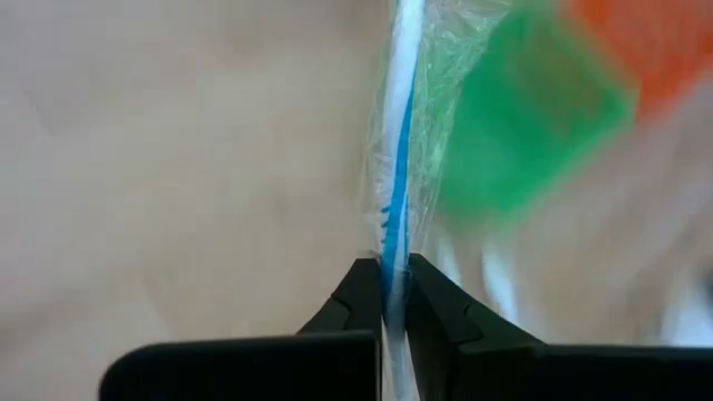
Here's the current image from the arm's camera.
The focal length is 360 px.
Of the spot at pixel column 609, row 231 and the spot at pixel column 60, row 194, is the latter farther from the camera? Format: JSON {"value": false}
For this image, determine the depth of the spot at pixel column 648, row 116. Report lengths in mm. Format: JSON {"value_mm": 305}
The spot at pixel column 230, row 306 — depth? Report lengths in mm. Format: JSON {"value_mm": 197}
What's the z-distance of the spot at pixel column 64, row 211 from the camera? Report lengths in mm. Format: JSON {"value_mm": 193}
